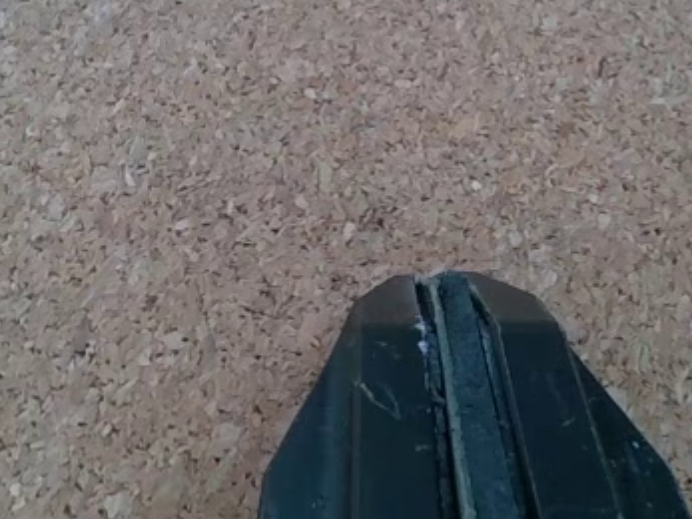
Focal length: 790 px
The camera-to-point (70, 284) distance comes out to 10.9 centimetres.
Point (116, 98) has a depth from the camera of 12.3 centimetres.
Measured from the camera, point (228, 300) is 10.8 centimetres away.
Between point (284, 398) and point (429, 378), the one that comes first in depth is point (429, 378).
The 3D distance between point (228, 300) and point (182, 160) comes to 2.4 centimetres.
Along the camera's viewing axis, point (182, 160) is 11.8 centimetres out.
